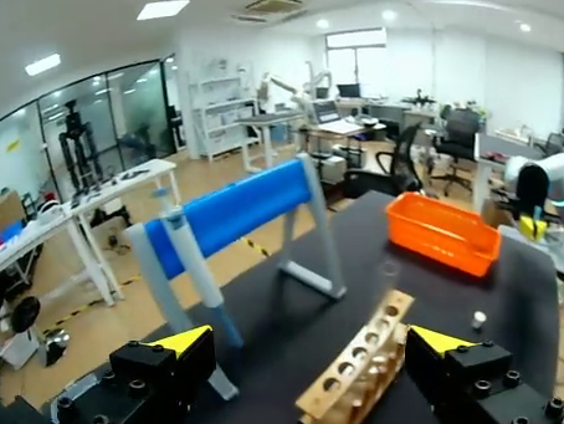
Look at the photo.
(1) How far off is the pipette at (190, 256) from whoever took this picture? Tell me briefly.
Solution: Looks like 0.9 ft.
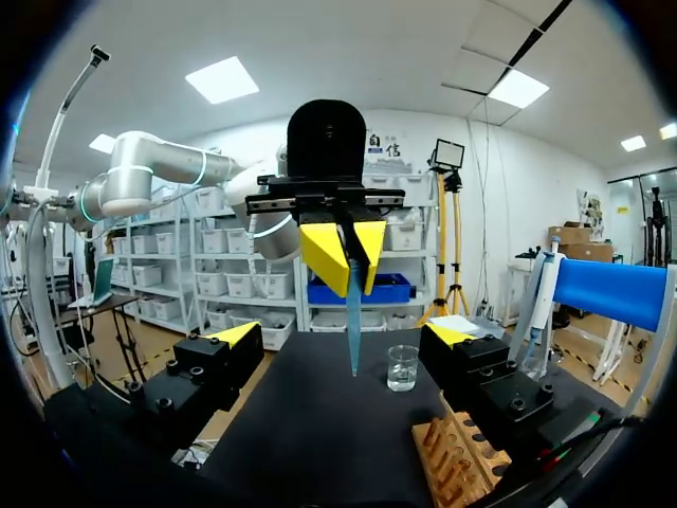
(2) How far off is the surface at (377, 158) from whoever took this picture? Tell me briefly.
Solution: Looks like 7.6 ft.
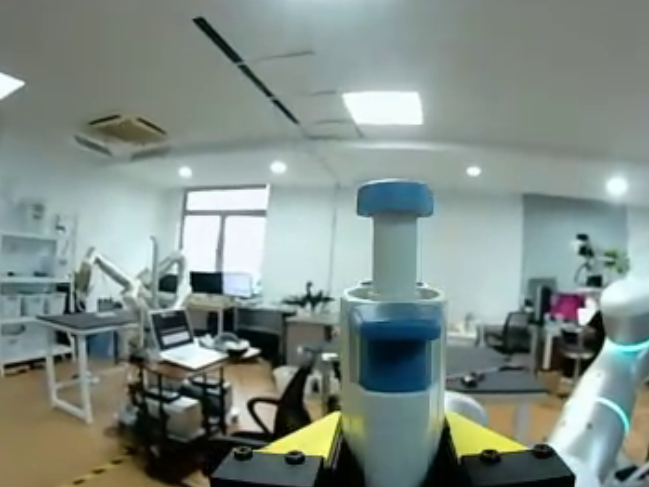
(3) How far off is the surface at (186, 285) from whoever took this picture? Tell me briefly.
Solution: Looks like 10.6 ft.
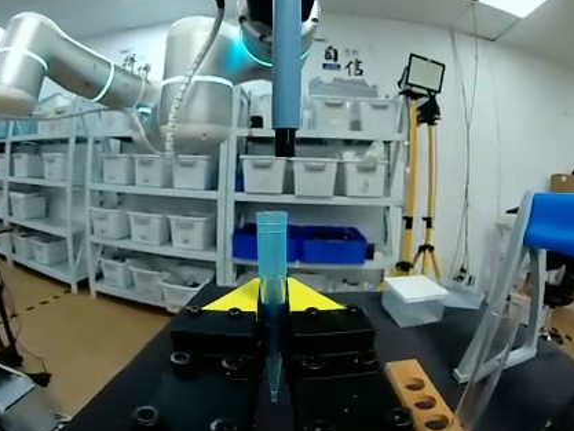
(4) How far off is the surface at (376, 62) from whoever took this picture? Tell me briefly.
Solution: Looks like 7.3 ft.
